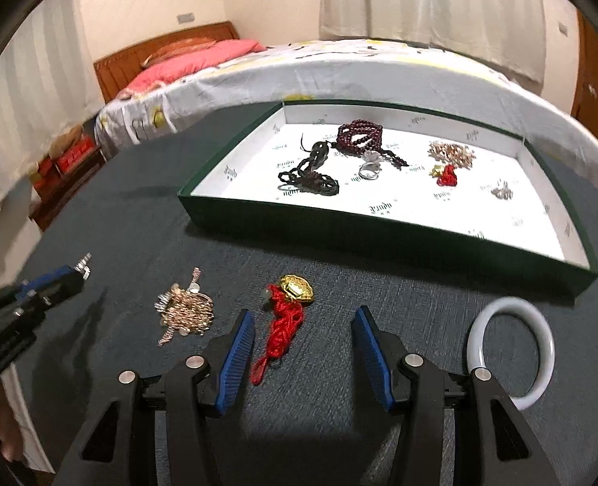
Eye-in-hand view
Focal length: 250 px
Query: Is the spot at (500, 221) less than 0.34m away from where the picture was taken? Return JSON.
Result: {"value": true}
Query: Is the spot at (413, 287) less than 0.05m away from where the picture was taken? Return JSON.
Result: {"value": false}
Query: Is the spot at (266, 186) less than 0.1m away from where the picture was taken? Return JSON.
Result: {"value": false}
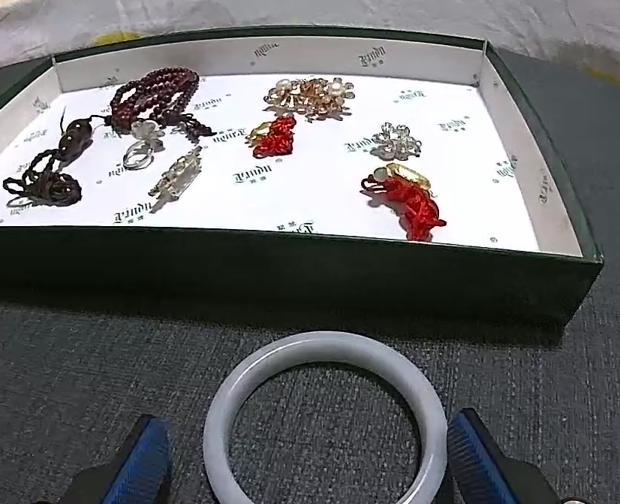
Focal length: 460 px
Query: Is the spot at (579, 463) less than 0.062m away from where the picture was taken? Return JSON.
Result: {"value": false}
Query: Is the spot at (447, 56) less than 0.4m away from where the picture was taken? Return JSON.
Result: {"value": true}
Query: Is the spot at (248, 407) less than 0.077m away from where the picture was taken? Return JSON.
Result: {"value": false}
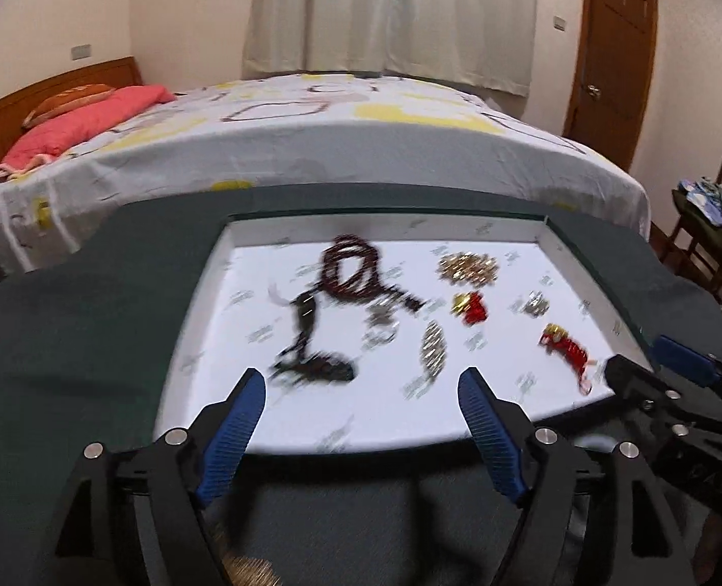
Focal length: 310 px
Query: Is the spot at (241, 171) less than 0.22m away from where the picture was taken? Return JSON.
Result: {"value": false}
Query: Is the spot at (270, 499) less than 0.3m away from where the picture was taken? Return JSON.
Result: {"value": true}
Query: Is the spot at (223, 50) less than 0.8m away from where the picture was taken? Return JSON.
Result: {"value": false}
